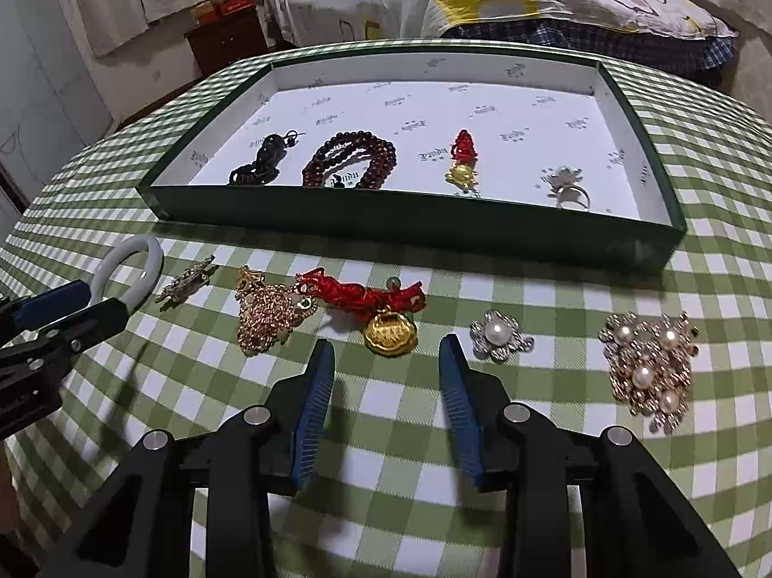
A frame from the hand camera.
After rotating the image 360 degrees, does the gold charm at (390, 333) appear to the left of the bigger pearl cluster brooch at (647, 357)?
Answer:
yes
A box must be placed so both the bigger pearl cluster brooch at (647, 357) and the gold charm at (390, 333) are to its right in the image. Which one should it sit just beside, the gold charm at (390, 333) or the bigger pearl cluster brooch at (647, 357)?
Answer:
the gold charm
